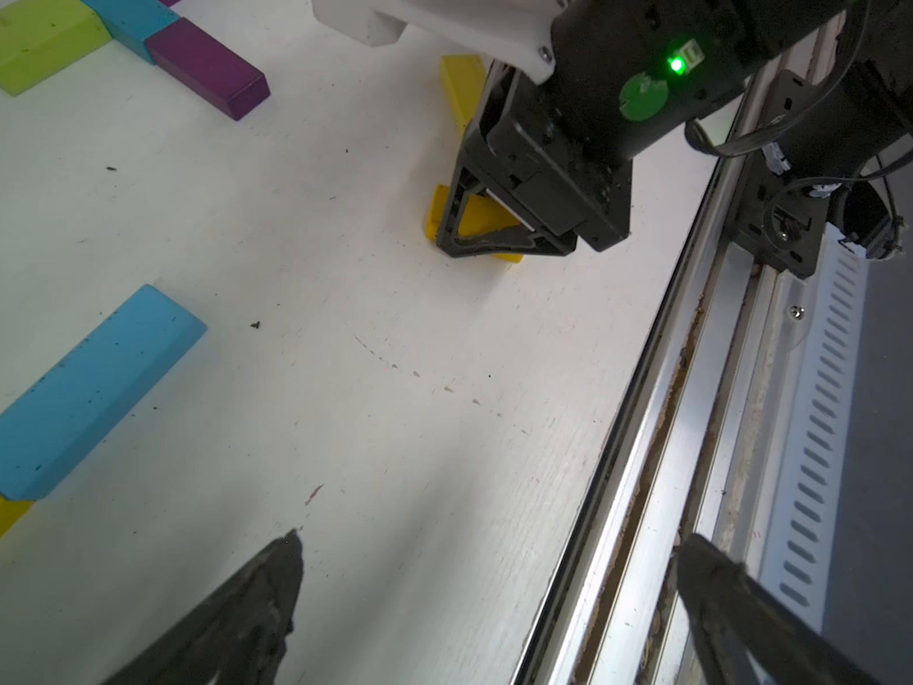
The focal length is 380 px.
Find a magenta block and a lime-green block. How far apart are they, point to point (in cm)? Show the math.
Magenta block: at (204, 65), depth: about 22.1 cm
Lime-green block: at (56, 24), depth: about 20.9 cm
Gap in the image plane: about 7.3 cm
Depth gap = 22.1 - 20.9 = 1.2 cm
Distance = sqrt(gap in the image plane^2 + depth gap^2) = sqrt(7.3^2 + 1.2^2) = 7.4 cm
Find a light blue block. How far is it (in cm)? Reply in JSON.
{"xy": [36, 440], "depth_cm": 15.1}
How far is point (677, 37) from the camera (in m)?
0.113
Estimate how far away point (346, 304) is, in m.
0.208
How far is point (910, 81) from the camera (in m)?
0.233
